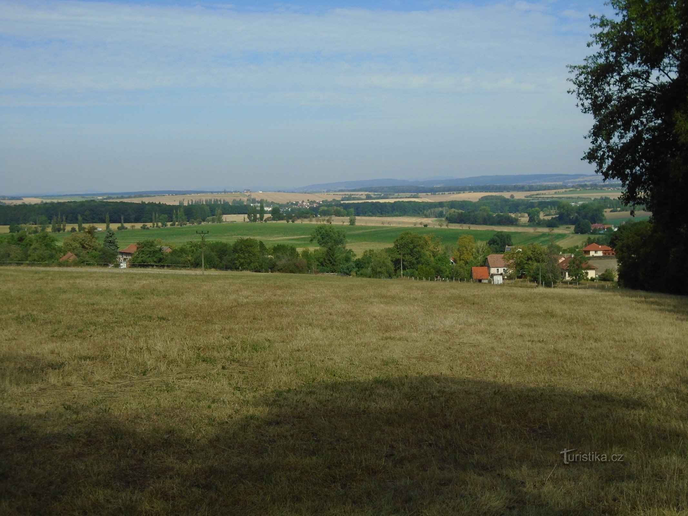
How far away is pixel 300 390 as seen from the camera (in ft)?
32.9

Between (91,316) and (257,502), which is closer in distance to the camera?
(257,502)

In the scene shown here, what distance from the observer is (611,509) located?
5.46 meters

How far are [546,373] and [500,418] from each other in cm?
352

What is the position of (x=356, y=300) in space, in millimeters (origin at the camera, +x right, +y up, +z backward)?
(536, -1793, -24812)

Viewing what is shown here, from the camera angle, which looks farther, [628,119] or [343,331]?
[628,119]

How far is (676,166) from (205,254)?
58.1m

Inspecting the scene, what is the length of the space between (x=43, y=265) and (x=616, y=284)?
5601 centimetres

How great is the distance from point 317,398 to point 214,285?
22.7m

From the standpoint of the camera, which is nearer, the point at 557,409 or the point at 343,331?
the point at 557,409

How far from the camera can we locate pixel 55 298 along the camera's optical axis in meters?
22.8

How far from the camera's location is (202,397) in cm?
948

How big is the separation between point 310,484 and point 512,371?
669 centimetres

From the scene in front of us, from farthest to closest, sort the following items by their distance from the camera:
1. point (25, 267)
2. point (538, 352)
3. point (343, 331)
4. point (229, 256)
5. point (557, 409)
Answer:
point (229, 256) > point (25, 267) > point (343, 331) > point (538, 352) > point (557, 409)

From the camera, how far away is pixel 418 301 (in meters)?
25.0

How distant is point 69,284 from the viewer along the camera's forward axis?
28766mm

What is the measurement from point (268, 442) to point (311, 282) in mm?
27230

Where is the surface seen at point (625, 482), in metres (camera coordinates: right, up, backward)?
(2.90, -2.32, -6.02)

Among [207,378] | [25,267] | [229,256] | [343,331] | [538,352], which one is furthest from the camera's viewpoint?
[229,256]

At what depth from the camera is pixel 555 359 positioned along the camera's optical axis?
42.1ft

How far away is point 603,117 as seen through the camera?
24.2m

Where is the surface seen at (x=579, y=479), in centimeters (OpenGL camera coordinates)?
(248, -233, -614)

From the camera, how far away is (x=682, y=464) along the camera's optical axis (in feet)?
21.2
